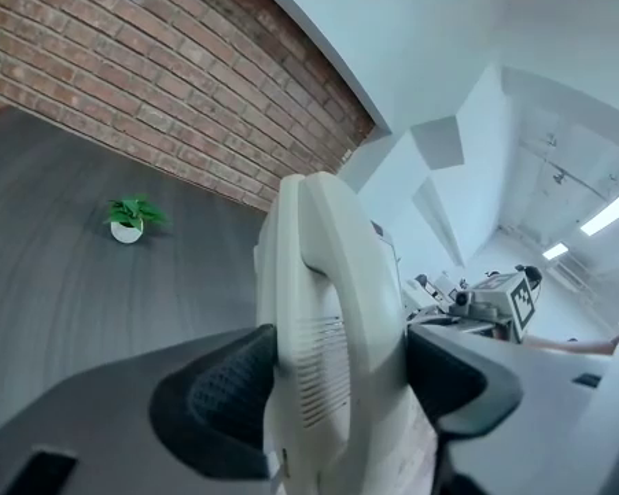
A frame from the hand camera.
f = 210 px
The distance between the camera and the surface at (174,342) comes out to 11 inches.
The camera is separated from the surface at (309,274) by 4 inches.
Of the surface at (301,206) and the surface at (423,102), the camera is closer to the surface at (301,206).
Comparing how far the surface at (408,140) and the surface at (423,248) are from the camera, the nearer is the surface at (408,140).
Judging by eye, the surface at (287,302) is 4 inches from the camera.
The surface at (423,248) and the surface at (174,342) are 100 inches apart.
